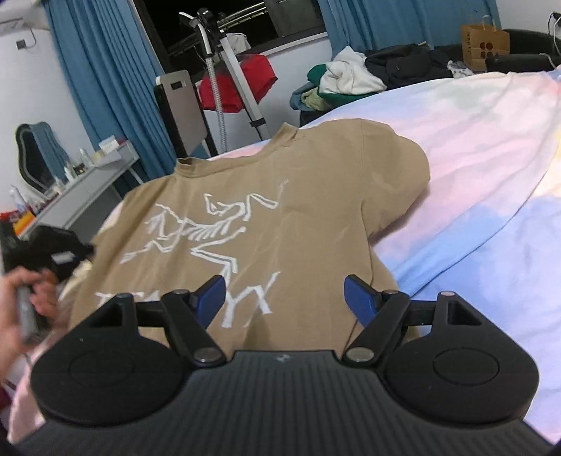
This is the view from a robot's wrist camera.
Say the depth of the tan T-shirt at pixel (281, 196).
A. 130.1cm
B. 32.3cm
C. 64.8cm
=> B
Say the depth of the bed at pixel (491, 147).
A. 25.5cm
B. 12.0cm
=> A
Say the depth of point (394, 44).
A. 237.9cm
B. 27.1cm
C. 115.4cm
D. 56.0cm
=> C
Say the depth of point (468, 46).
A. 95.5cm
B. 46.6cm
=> A
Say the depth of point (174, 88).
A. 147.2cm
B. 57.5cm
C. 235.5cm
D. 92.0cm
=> D
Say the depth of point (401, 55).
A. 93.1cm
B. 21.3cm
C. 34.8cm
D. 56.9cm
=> A
